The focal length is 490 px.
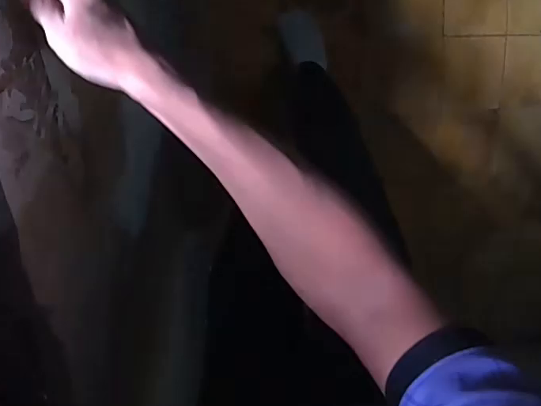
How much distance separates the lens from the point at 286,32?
1.084m

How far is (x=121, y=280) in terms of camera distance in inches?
31.11

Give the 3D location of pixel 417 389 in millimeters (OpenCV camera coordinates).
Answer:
(97, 111, 272)

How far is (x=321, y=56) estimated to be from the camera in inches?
44.20

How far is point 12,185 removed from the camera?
401mm

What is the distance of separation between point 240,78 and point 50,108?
2.239ft

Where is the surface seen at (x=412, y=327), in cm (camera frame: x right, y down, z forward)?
(9.9, 8.2, 30.7)

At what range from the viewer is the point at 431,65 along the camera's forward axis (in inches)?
47.10

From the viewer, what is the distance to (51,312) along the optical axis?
0.483m

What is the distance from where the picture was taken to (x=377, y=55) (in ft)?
3.811

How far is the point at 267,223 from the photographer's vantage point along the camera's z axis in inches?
14.34

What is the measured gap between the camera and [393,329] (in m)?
0.316

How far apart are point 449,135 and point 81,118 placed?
3.503 ft

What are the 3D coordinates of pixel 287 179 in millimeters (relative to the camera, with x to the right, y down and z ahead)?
(12, -16, 339)

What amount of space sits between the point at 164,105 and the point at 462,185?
1.282 m
